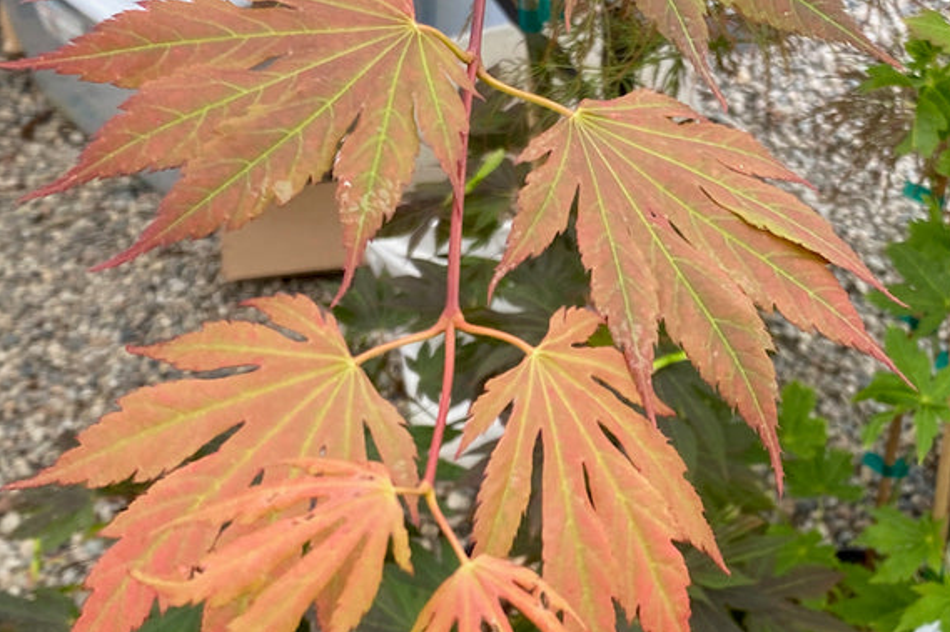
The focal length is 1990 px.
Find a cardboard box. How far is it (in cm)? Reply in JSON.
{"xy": [316, 207], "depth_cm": 178.3}
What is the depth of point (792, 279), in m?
0.817
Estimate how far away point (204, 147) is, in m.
0.789
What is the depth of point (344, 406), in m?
0.793
